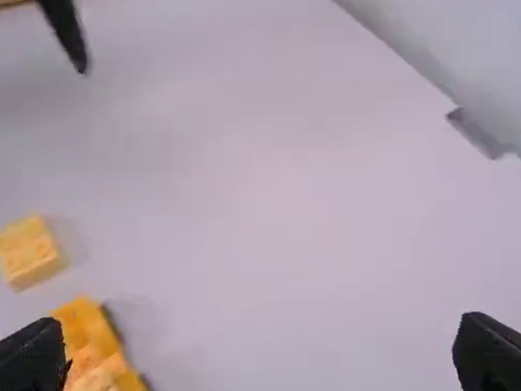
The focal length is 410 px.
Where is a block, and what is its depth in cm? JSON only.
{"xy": [28, 257], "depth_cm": 25.3}
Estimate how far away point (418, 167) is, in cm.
37.3
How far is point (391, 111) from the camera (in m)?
0.41
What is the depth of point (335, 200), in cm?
33.7
